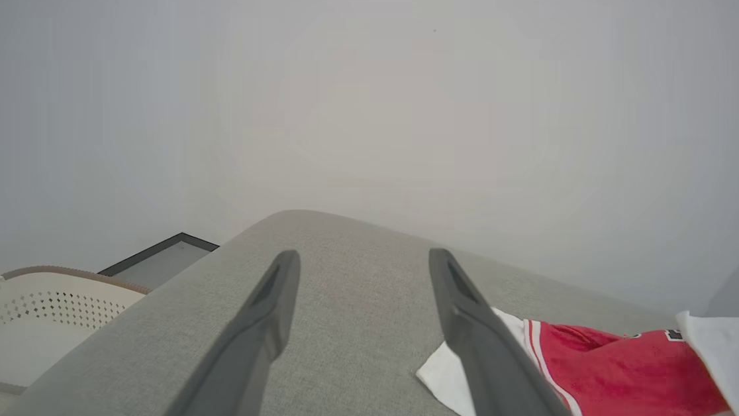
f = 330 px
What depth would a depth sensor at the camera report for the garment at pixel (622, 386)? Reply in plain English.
I'd say 0.272 meters.
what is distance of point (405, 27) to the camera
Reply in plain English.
Roughly 0.638 meters.
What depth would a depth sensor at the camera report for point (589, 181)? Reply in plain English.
It's 0.658 meters away.
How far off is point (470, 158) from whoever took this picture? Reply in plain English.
Approximately 0.701 meters.
